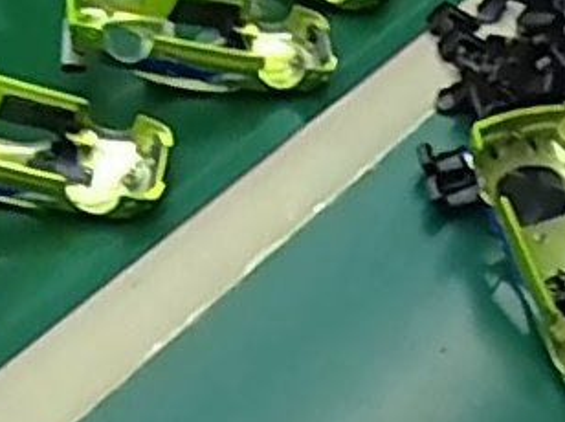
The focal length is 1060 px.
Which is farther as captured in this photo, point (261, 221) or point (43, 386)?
point (261, 221)

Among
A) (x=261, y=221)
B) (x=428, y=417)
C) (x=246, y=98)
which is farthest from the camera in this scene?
(x=246, y=98)

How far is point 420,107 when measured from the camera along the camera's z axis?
52.7 centimetres

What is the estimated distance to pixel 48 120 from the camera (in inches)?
19.81

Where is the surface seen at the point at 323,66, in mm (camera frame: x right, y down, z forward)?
(21, -73, 539)

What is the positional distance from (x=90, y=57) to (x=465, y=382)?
0.24m

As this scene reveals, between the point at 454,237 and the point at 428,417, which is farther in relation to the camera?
the point at 454,237

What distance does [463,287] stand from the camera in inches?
18.00

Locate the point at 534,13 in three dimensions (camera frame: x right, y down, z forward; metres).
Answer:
(0.136, -0.106, 0.570)

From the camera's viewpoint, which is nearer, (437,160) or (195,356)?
(195,356)

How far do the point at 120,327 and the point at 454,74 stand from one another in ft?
0.72

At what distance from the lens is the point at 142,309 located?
43.6 centimetres

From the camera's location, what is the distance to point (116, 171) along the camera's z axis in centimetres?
50.5

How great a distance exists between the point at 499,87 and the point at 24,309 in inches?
9.61

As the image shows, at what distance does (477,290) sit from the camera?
0.46m

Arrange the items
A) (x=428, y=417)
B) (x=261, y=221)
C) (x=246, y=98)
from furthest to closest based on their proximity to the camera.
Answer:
(x=246, y=98) > (x=261, y=221) > (x=428, y=417)

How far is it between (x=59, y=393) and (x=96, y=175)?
12.7cm

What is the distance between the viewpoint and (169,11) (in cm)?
56.1

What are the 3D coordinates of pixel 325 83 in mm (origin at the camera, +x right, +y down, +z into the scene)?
(22, -65, 543)

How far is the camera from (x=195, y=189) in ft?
1.66

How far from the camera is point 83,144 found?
19.88 inches

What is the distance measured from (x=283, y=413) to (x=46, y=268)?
5.41 inches

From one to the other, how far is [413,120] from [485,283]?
0.10 meters
